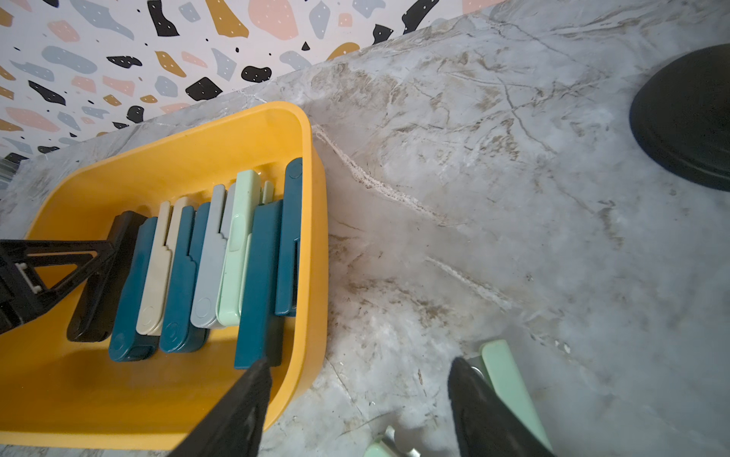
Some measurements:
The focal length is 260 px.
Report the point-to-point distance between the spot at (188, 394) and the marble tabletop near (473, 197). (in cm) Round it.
29 centimetres
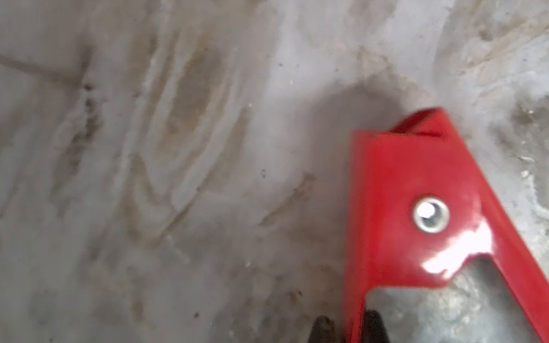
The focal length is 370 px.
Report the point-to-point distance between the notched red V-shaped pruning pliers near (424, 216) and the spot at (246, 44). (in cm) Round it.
6 centimetres
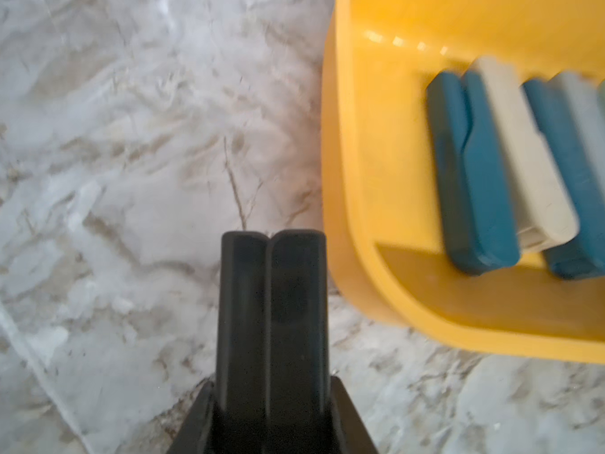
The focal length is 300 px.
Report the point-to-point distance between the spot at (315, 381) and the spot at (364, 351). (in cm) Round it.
12 centimetres
